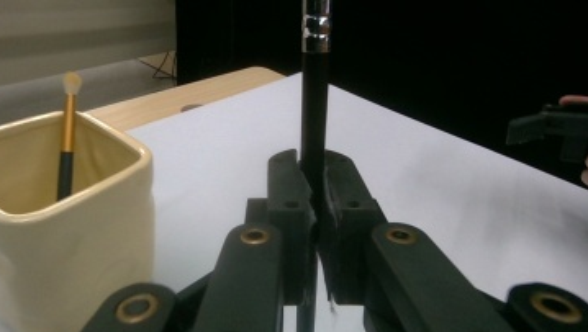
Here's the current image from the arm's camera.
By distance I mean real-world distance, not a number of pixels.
The vector from point (223, 115) to point (156, 44) has a length of 1439 mm.
Of point (187, 296) and point (156, 44), the one farther from the camera is point (156, 44).
The z-distance from the camera to point (190, 118) is 454 mm.
